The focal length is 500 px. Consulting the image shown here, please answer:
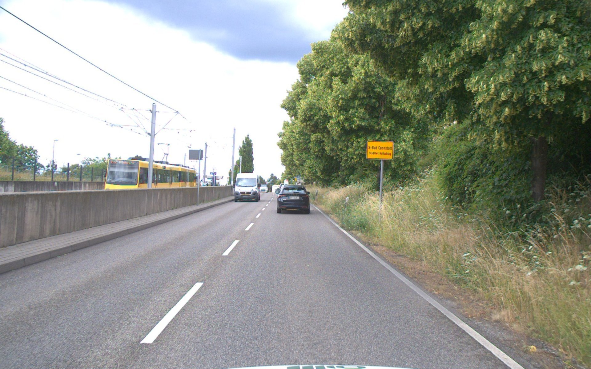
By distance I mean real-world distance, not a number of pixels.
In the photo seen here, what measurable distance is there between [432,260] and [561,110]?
11.7ft

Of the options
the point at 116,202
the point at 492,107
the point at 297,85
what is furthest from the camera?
the point at 297,85

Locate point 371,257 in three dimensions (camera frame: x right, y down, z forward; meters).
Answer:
(1.54, 1.57, 10.75)

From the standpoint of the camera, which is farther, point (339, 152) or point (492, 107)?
point (339, 152)

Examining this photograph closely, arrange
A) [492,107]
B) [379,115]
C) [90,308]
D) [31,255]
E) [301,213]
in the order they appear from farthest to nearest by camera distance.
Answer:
[301,213] > [379,115] > [31,255] > [492,107] > [90,308]

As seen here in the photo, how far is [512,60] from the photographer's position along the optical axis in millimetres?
6900

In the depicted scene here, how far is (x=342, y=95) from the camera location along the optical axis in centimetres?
2183

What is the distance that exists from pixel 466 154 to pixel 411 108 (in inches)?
227

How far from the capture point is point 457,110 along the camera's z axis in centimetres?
866

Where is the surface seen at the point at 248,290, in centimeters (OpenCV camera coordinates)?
(-75, 149, 712)

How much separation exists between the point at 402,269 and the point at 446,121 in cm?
271

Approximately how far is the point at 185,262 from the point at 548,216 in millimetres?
6873

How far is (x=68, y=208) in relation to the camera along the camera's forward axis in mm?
12967

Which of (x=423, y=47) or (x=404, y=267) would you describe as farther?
(x=404, y=267)

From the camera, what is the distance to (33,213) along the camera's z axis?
11.2 m

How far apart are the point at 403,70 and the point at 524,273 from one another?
5.46 meters

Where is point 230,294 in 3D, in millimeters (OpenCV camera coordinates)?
(-977, 1503, 6942)

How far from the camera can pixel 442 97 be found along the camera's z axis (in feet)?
30.3

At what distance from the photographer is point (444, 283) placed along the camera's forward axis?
785 cm

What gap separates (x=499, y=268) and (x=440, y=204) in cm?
990

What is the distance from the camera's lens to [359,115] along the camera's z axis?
21973 mm

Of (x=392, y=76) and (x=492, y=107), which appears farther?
(x=392, y=76)

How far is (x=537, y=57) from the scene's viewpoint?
686cm
